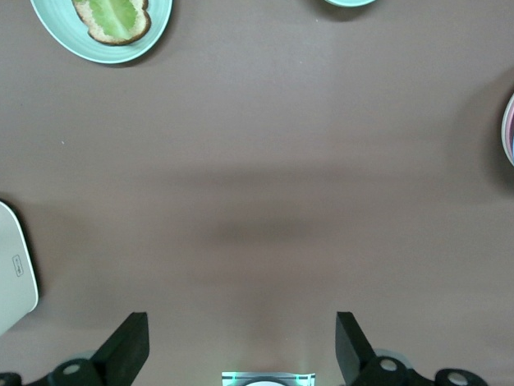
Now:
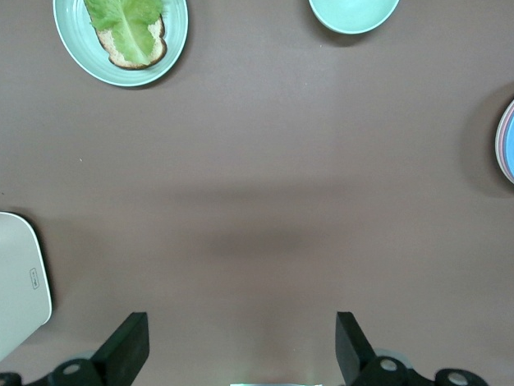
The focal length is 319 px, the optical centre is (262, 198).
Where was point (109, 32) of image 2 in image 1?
[87, 3]
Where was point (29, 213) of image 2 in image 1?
[12, 198]
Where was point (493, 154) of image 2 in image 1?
[499, 140]
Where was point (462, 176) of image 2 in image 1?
[465, 163]
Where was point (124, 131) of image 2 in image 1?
[107, 113]
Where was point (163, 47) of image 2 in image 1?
[147, 20]
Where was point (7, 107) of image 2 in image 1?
out of view
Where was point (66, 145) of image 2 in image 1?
[46, 127]
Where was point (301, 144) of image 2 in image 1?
[295, 127]
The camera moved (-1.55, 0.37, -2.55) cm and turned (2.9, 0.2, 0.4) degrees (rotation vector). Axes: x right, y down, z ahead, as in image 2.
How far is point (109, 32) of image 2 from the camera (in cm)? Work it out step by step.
Match in image 1: (87, 3)
Lens distortion: small
Corrected for the turn = (87, 3) rotated by (-2.9, -0.2, -0.4) degrees = (89, 25)
Disparity in x = 89 − 109 = -20 px
Pixels from centre = 89 − 262 = -173 px
Depth = (focal length × move right − pixels from centre × move ahead) / disparity = (319 × (-1.55) − (-173) × (-2.55)) / (-20) = (-494.45 − 441.15) / (-20) = -935.6 / (-20) = 46.8 cm
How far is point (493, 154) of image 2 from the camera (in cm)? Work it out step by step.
Match in image 1: (499, 140)
Lens distortion: small
Corrected for the turn = (499, 140) rotated by (-2.9, -0.2, -0.4) degrees = (495, 155)
Disparity in x = 495 − 493 = 2 px, too small to triangulate
Depth by eye ≈ 54.0 cm
